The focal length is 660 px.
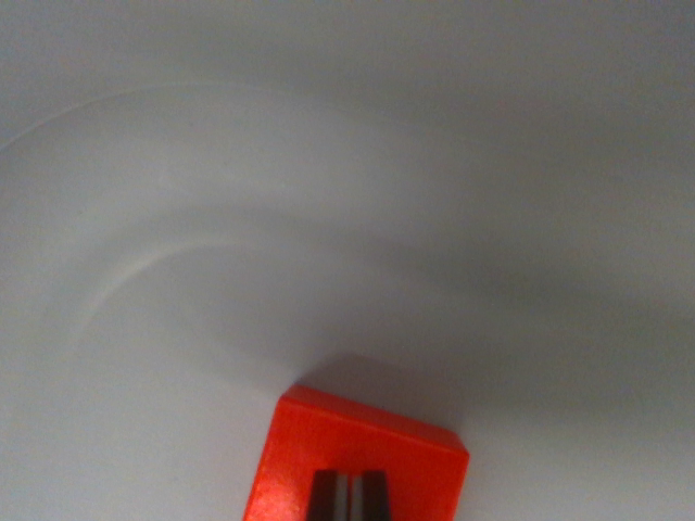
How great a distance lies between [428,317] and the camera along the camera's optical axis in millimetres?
167

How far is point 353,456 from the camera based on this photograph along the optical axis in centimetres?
14.6

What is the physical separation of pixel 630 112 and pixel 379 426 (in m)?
0.10

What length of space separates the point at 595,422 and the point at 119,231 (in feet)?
0.42

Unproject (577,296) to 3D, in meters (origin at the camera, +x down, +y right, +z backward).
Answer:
(0.007, 0.056, -0.165)

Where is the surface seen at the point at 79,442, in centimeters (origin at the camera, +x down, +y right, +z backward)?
(4.4, -6.9, -16.9)

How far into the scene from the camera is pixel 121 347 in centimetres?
16.9

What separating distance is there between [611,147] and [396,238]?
0.06m

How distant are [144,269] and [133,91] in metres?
0.04

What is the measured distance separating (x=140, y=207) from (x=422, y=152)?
72 mm

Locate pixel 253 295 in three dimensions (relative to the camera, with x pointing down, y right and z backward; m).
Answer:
(0.007, -0.025, -0.168)

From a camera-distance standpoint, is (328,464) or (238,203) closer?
(328,464)

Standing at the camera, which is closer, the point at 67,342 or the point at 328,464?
the point at 328,464

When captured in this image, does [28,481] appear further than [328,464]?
Yes

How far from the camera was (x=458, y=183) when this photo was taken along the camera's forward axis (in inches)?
6.47

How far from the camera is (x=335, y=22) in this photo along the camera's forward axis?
0.16 meters

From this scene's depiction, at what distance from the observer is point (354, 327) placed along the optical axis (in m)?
0.17

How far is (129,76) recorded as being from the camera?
16.5 cm

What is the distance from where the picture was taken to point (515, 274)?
0.17m

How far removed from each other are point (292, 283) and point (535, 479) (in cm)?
7.8

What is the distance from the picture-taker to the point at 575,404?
16.6 centimetres
